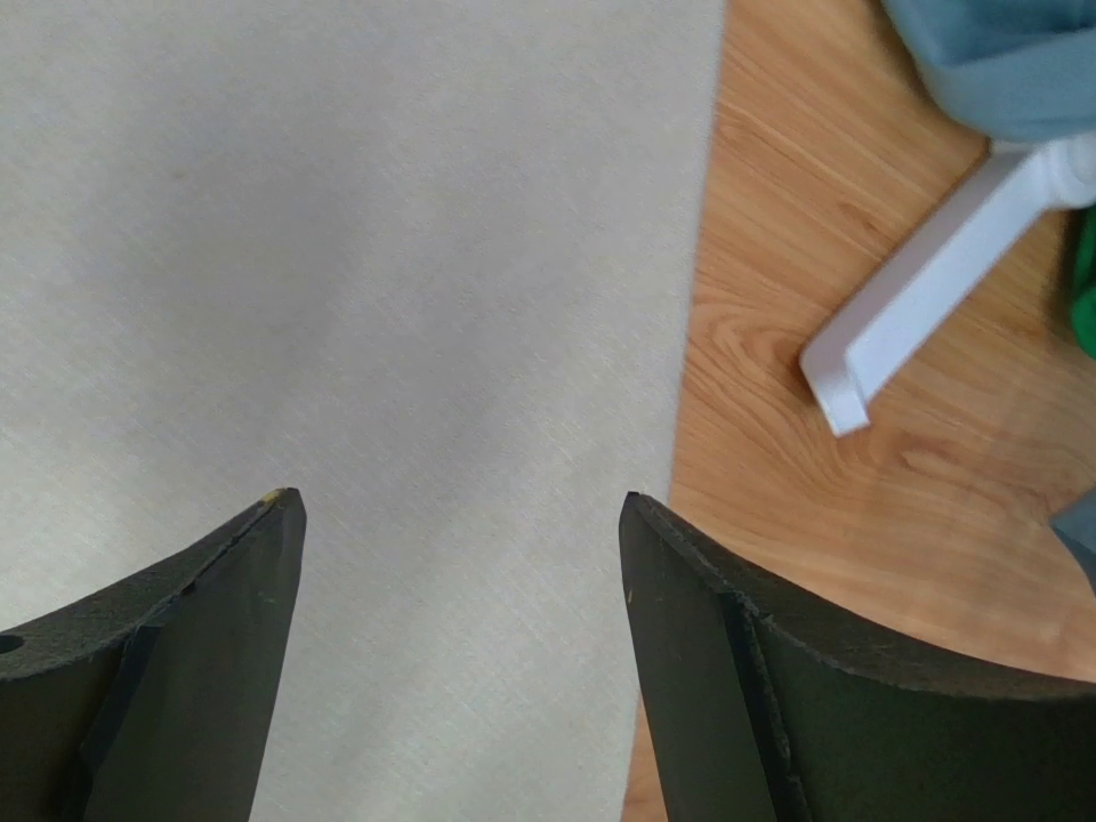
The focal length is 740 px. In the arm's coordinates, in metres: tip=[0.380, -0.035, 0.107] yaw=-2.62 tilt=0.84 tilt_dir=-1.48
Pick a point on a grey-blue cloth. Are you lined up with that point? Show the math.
Grey-blue cloth: at (1045, 70)
Spot straight below the gripper: (336, 440)
Gap right in the picture ~ 0.271 m
Gap up in the picture ~ 0.137 m
Picture right, in the arm's axes = (cos(yaw), sin(yaw)) = (cos(-2.62), sin(-2.62)) = (-0.867, -0.498)
Picture up, in the arm's axes = (-sin(yaw), cos(yaw)) = (0.498, -0.867)
Move = gap right * picture right + gap up * picture up = 0.271 * (-0.867, -0.498) + 0.137 * (0.498, -0.867) = (-0.167, -0.254) m
New position = tip + move = (0.380, -0.035) + (-0.167, -0.254) = (0.213, -0.289) m
Distance to move = sqrt((-0.167)**2 + (-0.254)**2) = 0.304 m
Lined up (within 0.02 m)? 0.304 >= 0.02, so no
